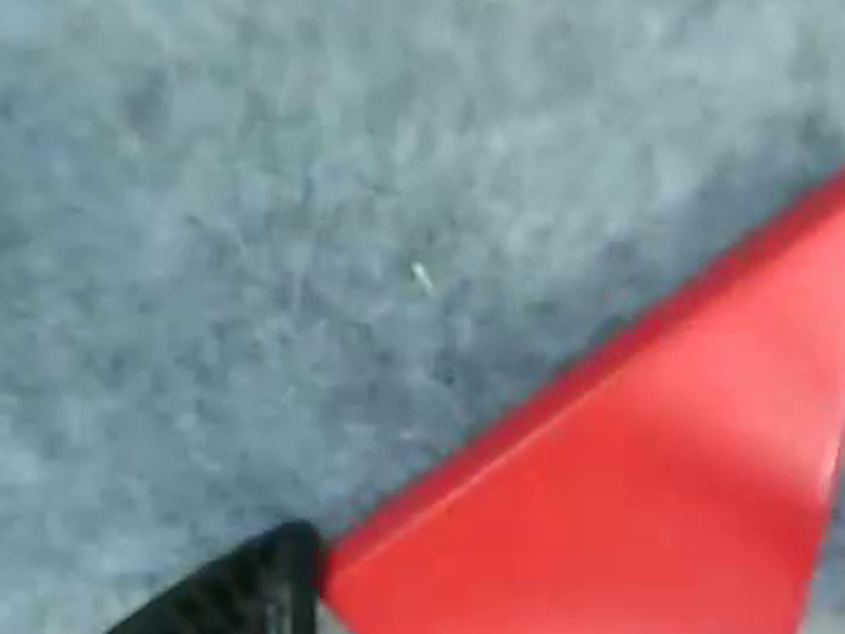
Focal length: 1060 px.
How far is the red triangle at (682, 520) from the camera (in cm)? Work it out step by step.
True span ≈ 3.8 cm
Edges: (449, 463), (814, 553)
Span in the image = sqrt((814 - 449)^2 + (553 - 463)^2) = 376 px
Distance = focal length * true span / span in the image = 1060 * 3.8 / 376 = 10.7 cm
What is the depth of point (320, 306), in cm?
11.0
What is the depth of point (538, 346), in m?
0.111
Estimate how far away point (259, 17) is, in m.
0.102
